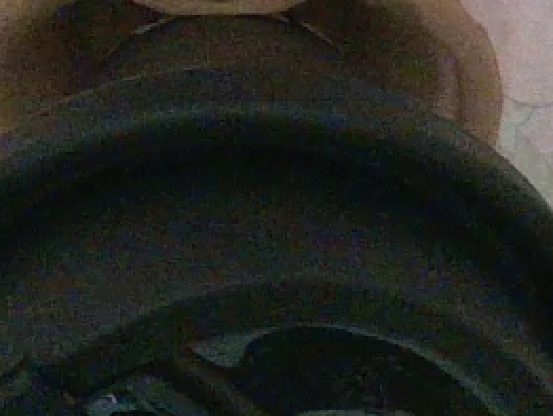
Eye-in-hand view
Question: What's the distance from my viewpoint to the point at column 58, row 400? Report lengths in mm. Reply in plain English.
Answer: The distance from the camera to the point at column 58, row 400 is 68 millimetres.

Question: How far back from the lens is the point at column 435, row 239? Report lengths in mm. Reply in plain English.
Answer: Looking through the camera, the point at column 435, row 239 is about 79 millimetres away.

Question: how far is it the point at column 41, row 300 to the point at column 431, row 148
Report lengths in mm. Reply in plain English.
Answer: The point at column 41, row 300 and the point at column 431, row 148 are 39 millimetres apart.

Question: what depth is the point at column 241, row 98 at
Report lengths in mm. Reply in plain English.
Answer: The point at column 241, row 98 lies at roughly 78 millimetres from the camera.

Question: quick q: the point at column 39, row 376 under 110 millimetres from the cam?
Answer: yep

